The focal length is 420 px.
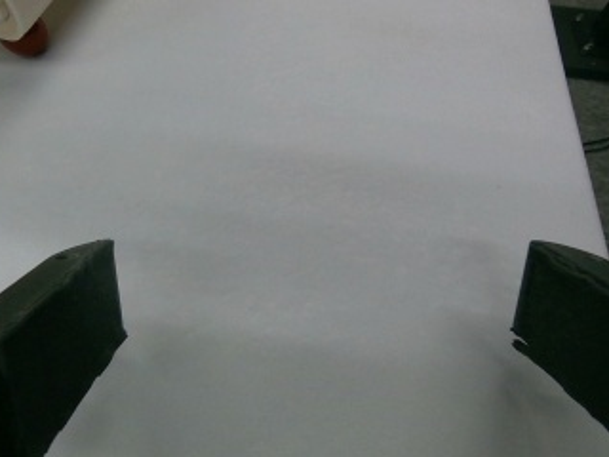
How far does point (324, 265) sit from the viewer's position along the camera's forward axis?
121 mm

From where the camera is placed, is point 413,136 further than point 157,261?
Yes

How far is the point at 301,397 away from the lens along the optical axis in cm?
10.3

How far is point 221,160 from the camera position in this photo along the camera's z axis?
0.138 metres

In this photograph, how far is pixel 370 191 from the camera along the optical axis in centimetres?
13.4

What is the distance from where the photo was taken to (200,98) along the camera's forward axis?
153 millimetres

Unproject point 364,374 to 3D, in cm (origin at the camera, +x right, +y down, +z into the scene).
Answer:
(1.5, 3.7, 10.6)

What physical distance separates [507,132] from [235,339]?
11.6 centimetres

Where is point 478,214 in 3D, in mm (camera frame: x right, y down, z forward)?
(54, -4, 130)

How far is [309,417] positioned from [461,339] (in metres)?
0.045

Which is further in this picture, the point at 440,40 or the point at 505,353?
the point at 440,40

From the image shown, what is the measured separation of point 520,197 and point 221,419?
0.363 ft

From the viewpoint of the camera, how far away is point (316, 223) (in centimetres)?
12.7

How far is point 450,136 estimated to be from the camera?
0.479 ft

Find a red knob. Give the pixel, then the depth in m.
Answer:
[29,39], 0.157 m

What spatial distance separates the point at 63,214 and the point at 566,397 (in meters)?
0.142

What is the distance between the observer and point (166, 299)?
11.4 cm

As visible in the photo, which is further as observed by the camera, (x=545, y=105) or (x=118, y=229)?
(x=545, y=105)
